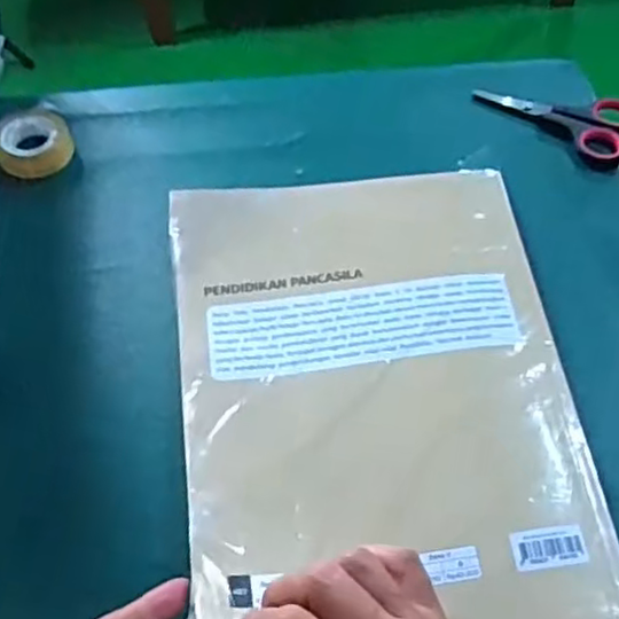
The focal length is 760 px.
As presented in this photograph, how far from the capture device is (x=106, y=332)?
457 millimetres

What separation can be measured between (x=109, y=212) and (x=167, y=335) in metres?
0.106

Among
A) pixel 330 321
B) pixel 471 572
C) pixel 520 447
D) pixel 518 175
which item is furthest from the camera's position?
pixel 518 175

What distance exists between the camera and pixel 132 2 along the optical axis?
70.80 inches

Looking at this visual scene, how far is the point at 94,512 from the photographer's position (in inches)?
15.53

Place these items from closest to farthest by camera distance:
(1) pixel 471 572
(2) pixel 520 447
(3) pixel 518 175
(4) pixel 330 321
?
(1) pixel 471 572, (2) pixel 520 447, (4) pixel 330 321, (3) pixel 518 175

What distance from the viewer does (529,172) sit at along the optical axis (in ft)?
1.701

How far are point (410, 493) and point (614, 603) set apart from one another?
0.113 meters

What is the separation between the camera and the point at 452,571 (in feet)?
1.144

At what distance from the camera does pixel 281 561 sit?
13.88 inches

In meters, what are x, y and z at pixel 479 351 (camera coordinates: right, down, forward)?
(0.096, 0.025, 0.422)

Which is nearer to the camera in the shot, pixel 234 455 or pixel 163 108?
pixel 234 455

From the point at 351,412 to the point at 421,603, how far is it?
121 millimetres

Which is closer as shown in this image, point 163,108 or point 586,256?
point 586,256

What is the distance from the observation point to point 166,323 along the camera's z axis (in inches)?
18.07

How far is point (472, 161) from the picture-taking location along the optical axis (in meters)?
0.520

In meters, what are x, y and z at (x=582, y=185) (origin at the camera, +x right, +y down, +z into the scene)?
(0.183, -0.080, 0.513)

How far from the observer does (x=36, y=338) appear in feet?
1.501

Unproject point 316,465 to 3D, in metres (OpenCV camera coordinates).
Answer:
(0.004, 0.082, 0.387)

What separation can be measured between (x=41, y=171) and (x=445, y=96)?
0.897 feet

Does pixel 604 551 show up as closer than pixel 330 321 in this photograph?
Yes

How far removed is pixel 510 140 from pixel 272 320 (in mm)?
217

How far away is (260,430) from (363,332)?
85 millimetres
